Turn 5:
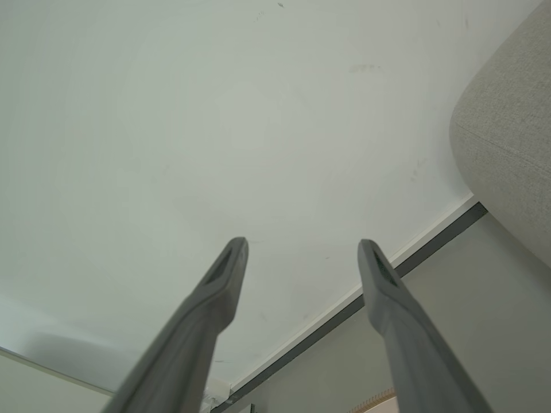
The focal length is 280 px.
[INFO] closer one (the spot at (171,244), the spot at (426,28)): The spot at (426,28)
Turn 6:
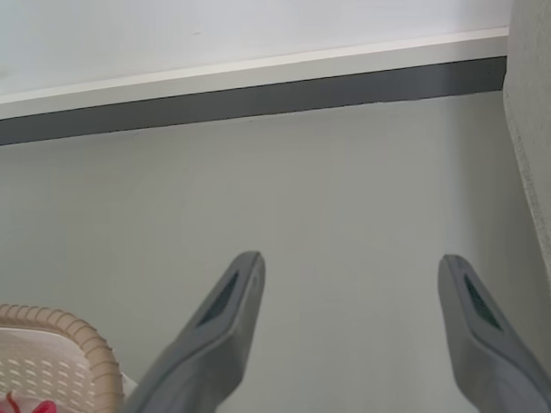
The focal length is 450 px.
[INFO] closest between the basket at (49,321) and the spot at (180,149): The basket at (49,321)
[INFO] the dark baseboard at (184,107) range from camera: 0.540 metres
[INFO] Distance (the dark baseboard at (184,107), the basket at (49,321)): 0.354 metres
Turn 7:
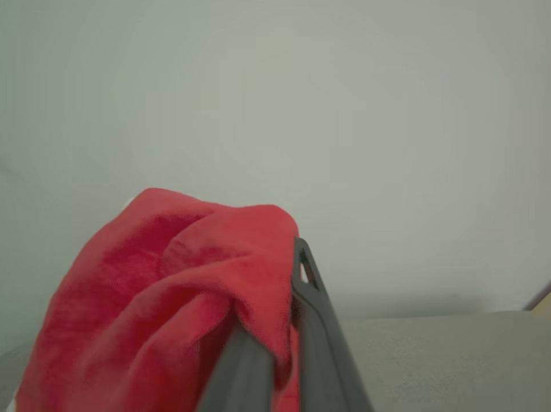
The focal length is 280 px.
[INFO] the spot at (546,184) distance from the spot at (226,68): 0.599 metres
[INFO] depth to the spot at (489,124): 0.374 metres
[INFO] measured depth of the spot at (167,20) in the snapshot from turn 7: 0.236 metres
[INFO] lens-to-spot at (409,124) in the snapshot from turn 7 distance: 0.333 metres
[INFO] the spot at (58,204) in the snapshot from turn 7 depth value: 0.290 metres
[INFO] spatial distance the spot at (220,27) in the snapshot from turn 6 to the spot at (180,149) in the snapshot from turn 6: 0.137 metres
